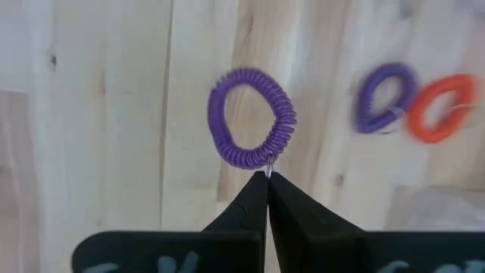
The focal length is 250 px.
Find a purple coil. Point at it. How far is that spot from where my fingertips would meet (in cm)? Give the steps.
Where the fingertips would meet: at (267, 179), depth ≈ 10.9 cm
Purple coil: at (250, 159), depth ≈ 12.1 cm
Forward = object depth − fingertip depth = 12.1 − 10.9 = 1.2 cm
Right of the fingertips ≈ -0.7 cm
Down from the fingertips ≈ -0.8 cm
Total distance = √(forward² + right² + down²) = √(1.2² + (-0.7)² + (-0.8)²) = 1.6 cm
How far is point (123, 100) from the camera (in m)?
0.177
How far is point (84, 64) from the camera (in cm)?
16.9
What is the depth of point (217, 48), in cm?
17.4
